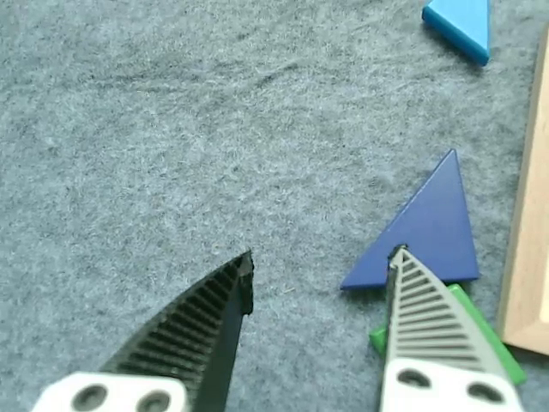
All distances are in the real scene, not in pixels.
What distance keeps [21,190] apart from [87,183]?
3.7 centimetres

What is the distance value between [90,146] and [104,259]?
57mm

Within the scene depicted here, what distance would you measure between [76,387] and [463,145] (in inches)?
5.72

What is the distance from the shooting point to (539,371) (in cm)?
12.6

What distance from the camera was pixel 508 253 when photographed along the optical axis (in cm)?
13.6

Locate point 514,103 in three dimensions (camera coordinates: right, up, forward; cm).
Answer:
(9.2, 3.9, 14.9)

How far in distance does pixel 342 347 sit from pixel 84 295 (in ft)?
0.370

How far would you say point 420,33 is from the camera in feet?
0.539

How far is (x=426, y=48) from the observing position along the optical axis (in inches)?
6.38

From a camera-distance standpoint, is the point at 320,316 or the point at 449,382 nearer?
the point at 449,382

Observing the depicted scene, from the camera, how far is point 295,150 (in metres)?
0.164

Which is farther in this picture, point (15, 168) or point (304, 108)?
point (15, 168)

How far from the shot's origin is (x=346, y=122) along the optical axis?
0.162 m

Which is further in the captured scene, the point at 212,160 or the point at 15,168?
the point at 15,168

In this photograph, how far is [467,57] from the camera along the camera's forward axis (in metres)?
0.157

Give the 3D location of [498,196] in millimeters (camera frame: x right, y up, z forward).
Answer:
(82, 3, 142)

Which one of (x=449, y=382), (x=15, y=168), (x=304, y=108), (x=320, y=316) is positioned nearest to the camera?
(x=449, y=382)

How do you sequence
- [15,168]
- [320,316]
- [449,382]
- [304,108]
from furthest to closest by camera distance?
[15,168], [304,108], [320,316], [449,382]

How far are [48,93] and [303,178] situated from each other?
0.143 metres

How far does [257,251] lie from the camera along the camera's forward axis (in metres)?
0.158

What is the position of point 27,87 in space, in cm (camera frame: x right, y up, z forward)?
(-13.1, 6.2, 20.5)

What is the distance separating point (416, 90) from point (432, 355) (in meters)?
0.112

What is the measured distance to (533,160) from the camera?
134mm
